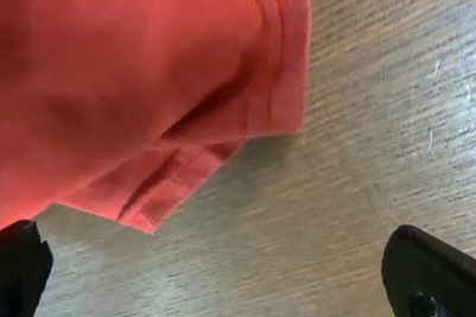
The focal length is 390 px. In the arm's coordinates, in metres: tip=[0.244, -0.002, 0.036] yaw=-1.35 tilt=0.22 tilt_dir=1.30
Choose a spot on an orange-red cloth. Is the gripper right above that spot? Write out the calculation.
Orange-red cloth: pixel (71, 61)
Spot straight below the gripper: (242, 192)
Offset right in the picture ≈ -0.056 m
Offset up in the picture ≈ 0.048 m
Picture right, in the arm's axes = (cos(yaw), sin(yaw)) = (cos(-1.35), sin(-1.35)) = (0.219, -0.976)
Picture up, in the arm's axes = (-sin(yaw), cos(yaw)) = (0.976, 0.219)
Move = offset right × picture right + offset up × picture up = -0.056 × (0.219, -0.976) + 0.048 × (0.976, 0.219) = (0.035, 0.065) m
Target = tip + move = (0.244, -0.002) + (0.035, 0.065) = (0.279, 0.063) m
Distance to move = √(0.035² + 0.065²) = 0.074 m
Lined up (within 0.02 m)? 0.074 ≥ 0.02, so no
